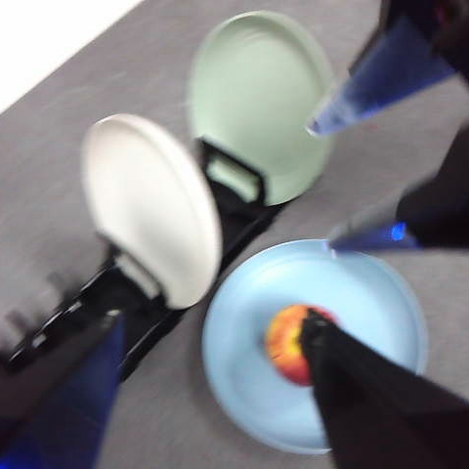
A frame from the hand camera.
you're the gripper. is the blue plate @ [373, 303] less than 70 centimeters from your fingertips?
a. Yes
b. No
a

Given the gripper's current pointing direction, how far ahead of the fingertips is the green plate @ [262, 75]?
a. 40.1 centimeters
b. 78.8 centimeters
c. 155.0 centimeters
a

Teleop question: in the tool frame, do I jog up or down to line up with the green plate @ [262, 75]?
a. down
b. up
b

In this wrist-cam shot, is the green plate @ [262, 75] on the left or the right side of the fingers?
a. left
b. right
b

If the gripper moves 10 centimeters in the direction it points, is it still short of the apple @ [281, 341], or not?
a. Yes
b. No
a

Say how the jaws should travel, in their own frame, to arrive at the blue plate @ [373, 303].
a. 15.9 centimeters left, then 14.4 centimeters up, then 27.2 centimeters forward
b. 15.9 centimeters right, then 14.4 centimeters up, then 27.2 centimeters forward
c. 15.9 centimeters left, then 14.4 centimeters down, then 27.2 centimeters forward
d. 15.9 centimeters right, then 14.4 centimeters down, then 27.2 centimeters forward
d

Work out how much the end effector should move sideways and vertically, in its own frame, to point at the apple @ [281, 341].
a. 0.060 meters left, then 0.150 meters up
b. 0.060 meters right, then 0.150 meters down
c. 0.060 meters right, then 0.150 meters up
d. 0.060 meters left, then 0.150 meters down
b

